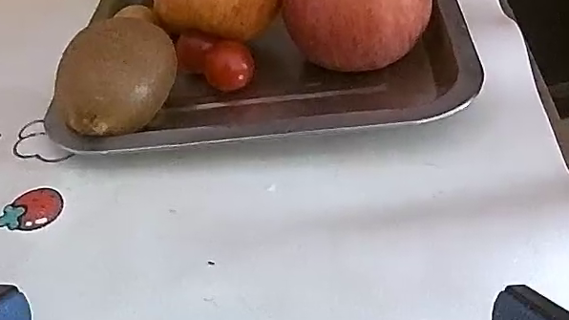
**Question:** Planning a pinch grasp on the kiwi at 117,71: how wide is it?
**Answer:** 5.5 centimetres

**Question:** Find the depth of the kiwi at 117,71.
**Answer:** 31.5 centimetres

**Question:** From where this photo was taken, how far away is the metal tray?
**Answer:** 34.1 centimetres

